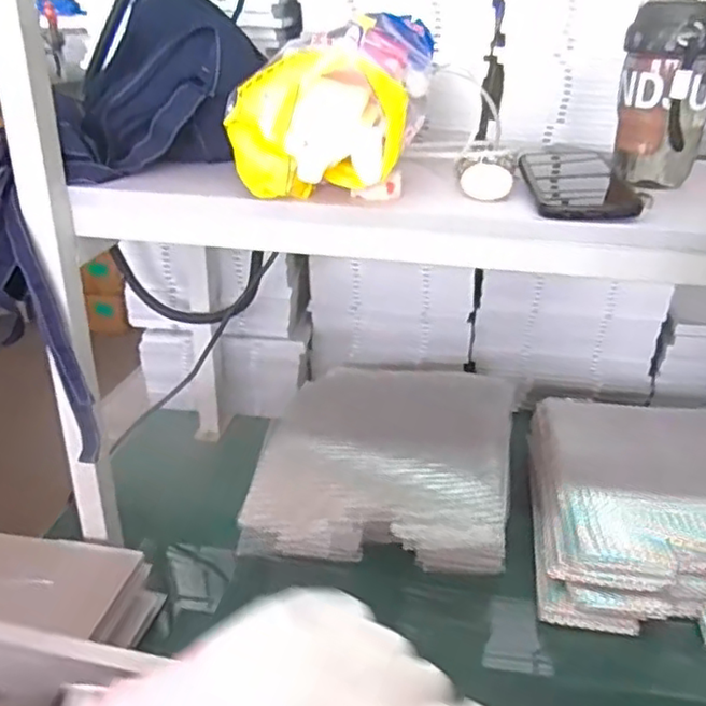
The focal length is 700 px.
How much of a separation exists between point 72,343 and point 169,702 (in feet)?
1.548

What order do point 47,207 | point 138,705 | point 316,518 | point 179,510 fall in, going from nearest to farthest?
point 138,705
point 47,207
point 316,518
point 179,510

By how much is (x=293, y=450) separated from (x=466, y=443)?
20.4 cm

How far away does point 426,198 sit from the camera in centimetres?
62.0

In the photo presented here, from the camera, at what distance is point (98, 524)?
2.612ft

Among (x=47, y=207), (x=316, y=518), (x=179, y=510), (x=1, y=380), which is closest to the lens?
(x=47, y=207)

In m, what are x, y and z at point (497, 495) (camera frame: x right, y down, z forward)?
(0.153, 0.151, 0.745)

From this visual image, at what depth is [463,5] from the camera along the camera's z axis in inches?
35.35

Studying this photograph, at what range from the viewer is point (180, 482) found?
109.9 centimetres

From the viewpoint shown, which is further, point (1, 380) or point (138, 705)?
point (1, 380)

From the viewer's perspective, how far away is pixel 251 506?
78.0 cm

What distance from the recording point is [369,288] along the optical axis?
3.602 ft

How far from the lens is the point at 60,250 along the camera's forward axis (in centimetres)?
64.8

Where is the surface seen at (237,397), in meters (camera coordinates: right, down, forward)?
(-0.183, 0.071, 1.115)

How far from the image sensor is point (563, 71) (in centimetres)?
93.5

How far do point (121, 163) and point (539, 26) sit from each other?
1.889ft

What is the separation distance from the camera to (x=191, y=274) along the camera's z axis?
1028 mm

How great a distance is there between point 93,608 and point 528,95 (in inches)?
32.53

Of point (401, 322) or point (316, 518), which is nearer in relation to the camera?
point (316, 518)

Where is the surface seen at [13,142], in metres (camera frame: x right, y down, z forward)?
(-0.291, -0.180, 0.603)

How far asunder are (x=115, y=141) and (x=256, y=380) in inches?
19.38

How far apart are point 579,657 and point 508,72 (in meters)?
0.735

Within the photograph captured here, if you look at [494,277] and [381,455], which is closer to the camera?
[381,455]
